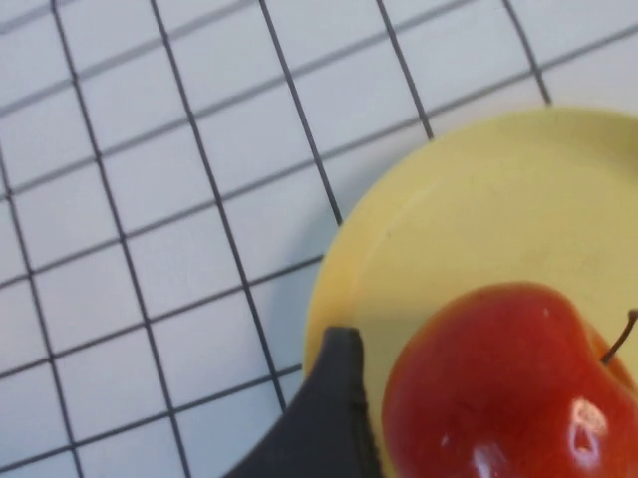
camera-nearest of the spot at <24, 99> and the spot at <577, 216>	the spot at <577, 216>
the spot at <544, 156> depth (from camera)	0.239 m
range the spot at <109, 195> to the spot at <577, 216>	0.206 m
